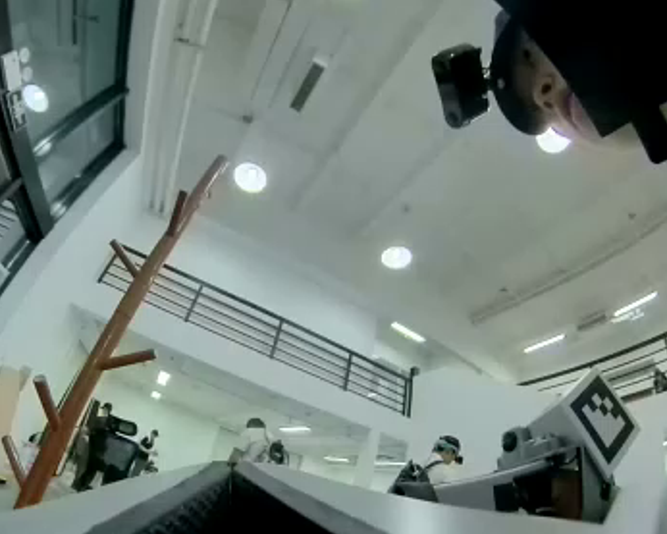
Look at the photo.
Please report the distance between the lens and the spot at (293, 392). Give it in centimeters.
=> 489.2 cm.
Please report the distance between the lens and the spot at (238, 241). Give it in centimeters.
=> 609.7 cm.
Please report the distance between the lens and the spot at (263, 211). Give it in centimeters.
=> 575.8 cm.
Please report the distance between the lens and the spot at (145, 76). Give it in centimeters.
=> 304.8 cm.
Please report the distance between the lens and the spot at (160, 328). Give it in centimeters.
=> 411.2 cm.
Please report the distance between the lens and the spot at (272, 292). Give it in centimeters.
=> 593.0 cm.
